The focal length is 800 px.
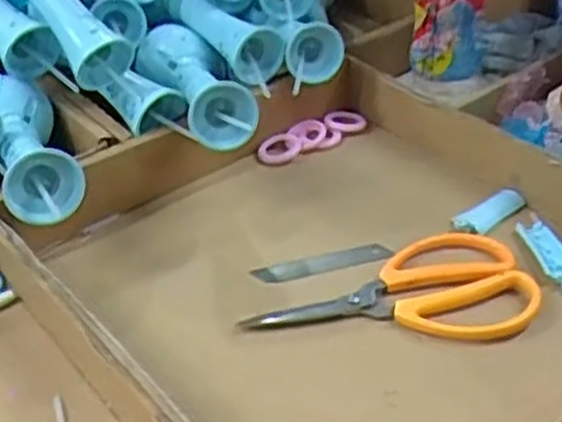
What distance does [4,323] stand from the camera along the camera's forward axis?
1.731ft

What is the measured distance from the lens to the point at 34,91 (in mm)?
639

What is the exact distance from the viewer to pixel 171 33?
2.259ft

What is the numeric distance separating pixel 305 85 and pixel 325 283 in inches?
7.89

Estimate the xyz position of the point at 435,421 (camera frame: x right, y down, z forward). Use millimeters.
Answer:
(87, 118, 448)

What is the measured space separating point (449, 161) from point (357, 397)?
237mm

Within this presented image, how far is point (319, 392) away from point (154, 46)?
0.352 m

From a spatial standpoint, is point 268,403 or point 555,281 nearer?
point 268,403

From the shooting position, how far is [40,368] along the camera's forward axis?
493mm

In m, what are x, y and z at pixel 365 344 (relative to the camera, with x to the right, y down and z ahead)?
(0.052, 0.083, 0.495)

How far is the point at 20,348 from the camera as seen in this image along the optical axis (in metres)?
0.509

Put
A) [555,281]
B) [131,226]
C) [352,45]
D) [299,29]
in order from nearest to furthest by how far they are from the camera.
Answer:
[555,281] → [131,226] → [299,29] → [352,45]

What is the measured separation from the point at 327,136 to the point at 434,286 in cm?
20.8

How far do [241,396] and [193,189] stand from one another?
220mm

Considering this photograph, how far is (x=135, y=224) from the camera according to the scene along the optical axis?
612 millimetres

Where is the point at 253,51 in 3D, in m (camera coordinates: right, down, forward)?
(-0.023, -0.132, 0.665)

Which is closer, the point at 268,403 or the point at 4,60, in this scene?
the point at 268,403

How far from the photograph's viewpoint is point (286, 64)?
0.668m

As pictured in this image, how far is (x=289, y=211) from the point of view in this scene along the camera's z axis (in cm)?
62.6

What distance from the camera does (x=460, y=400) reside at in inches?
17.91

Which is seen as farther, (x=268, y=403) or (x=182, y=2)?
(x=182, y=2)

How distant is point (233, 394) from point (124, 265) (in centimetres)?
14.9

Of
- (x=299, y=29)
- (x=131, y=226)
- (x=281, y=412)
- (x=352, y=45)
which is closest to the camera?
(x=281, y=412)
